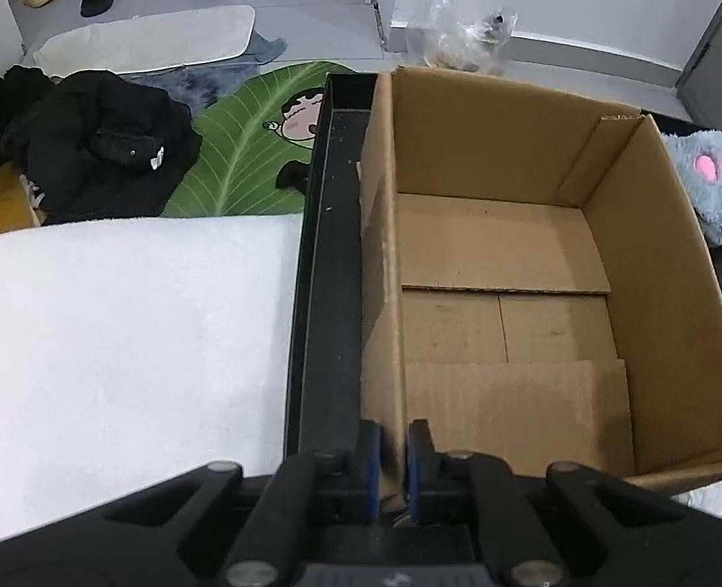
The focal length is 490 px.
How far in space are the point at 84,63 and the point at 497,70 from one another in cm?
110.7

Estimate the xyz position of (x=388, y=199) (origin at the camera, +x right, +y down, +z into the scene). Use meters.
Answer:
(0.010, -0.036, 0.183)

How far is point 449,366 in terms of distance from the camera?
0.772 ft

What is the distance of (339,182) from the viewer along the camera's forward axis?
30.5cm

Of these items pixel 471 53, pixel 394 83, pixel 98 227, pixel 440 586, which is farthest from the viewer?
pixel 471 53

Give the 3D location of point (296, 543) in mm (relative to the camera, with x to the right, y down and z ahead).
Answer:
(-11, 38, 68)

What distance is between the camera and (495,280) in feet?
0.86

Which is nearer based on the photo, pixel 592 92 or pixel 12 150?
pixel 12 150

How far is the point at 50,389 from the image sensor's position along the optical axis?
24.1cm

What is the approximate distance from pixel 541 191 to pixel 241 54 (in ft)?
3.50

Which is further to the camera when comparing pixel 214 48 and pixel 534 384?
pixel 214 48

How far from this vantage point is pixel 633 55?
112.7 cm

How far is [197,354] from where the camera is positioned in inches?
10.05

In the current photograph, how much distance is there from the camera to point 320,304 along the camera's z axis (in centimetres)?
26.5

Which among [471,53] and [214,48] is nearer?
[471,53]

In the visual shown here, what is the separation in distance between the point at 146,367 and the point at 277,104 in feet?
2.93

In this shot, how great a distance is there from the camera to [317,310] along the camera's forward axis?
10.35 inches

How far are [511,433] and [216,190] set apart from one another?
788 millimetres

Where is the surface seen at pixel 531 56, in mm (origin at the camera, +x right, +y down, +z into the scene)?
(447, -643, 1141)

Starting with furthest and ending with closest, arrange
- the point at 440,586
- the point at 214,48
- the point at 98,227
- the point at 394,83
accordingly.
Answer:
the point at 214,48, the point at 98,227, the point at 394,83, the point at 440,586

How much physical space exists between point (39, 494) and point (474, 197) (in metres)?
0.31

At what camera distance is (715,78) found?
102.9 centimetres

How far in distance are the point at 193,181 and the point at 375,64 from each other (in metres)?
0.55
